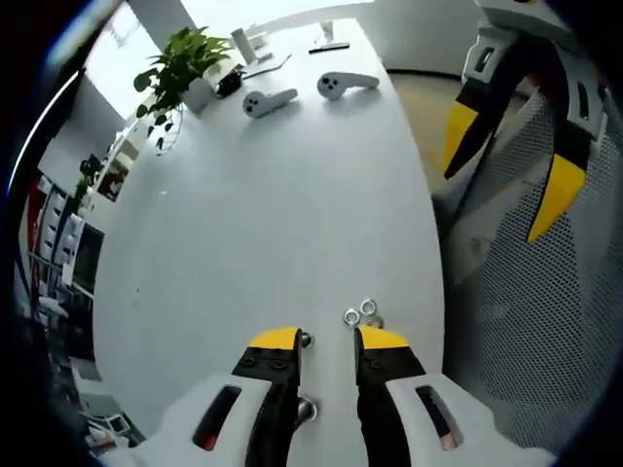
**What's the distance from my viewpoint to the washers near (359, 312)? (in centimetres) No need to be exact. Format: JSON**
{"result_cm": 21}

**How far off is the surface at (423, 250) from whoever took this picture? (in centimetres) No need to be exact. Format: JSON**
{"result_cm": 22}

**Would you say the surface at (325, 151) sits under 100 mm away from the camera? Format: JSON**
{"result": false}

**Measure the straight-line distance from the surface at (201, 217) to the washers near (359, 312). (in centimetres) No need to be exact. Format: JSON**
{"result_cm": 31}

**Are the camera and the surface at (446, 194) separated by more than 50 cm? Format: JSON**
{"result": false}

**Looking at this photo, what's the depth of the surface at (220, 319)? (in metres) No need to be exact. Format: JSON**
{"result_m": 0.25}

